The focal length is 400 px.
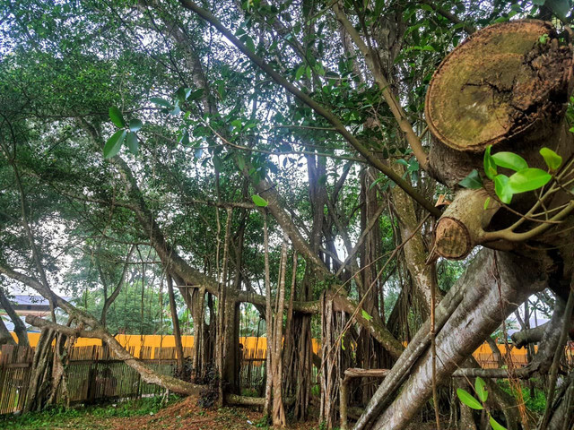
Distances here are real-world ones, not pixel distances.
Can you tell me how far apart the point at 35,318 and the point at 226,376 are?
3.31 meters

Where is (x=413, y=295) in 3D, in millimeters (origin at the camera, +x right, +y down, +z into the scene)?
(1518, 960, 4742)

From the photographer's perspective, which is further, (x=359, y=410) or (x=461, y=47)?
(x=359, y=410)

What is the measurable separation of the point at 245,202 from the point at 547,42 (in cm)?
518

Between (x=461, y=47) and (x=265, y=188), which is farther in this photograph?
(x=265, y=188)

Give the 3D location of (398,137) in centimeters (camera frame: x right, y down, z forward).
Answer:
(82, -57, 291)

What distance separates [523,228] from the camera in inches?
40.8

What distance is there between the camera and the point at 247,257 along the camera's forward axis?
7.50 metres

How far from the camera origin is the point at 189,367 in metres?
6.36

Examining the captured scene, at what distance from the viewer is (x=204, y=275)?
20.5 feet

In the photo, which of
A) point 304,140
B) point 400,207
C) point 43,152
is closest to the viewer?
point 304,140

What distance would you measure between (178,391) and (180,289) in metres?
1.56

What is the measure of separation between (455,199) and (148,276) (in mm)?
14782

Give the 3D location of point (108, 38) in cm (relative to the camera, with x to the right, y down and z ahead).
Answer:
(-232, -230, 515)

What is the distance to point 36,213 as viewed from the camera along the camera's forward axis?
7.04 m

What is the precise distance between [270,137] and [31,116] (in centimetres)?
472

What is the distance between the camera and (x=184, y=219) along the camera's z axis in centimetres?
635

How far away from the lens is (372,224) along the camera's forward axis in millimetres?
4941

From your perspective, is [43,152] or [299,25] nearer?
[299,25]

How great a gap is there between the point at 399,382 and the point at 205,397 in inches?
161

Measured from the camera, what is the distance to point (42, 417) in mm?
5621

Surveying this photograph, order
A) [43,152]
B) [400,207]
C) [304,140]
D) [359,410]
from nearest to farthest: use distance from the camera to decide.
1. [304,140]
2. [400,207]
3. [359,410]
4. [43,152]

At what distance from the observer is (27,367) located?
6.02m
